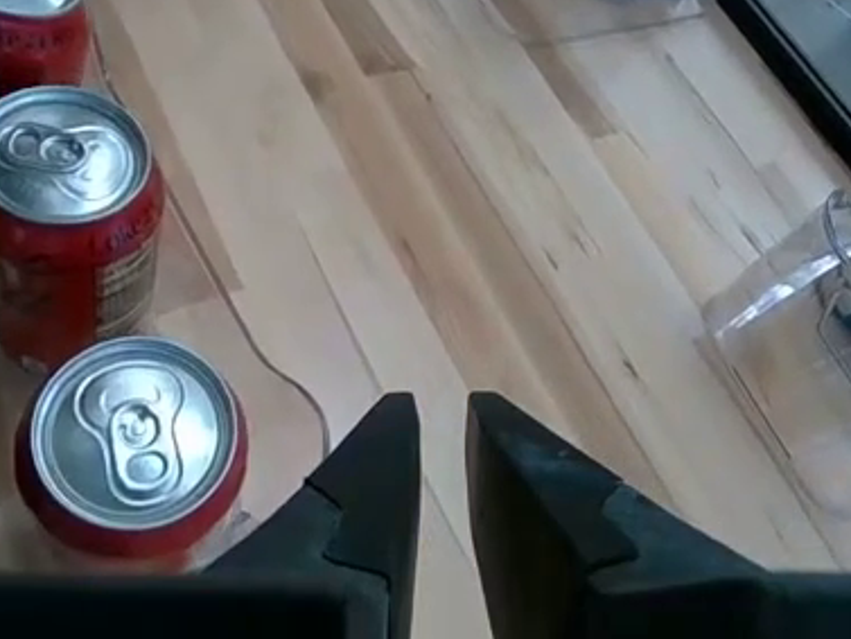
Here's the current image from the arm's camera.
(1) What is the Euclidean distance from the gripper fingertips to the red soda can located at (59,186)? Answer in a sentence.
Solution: The red soda can located at (59,186) lies roughly 165 mm from the fingertips.
